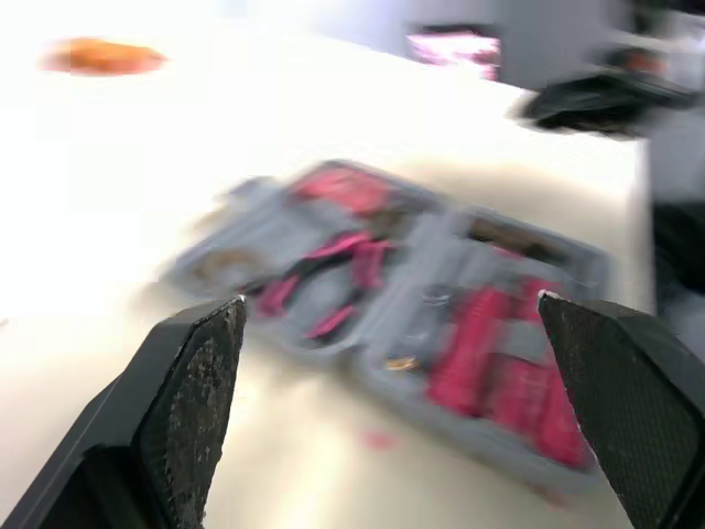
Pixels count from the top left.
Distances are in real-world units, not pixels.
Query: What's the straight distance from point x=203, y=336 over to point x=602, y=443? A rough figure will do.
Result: 3 inches.
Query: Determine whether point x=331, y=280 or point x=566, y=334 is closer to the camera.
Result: Point x=566, y=334.
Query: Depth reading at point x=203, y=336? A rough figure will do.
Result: 3 inches.
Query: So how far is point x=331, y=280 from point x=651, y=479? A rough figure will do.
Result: 8 inches.
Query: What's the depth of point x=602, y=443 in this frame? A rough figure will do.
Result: 3 inches.
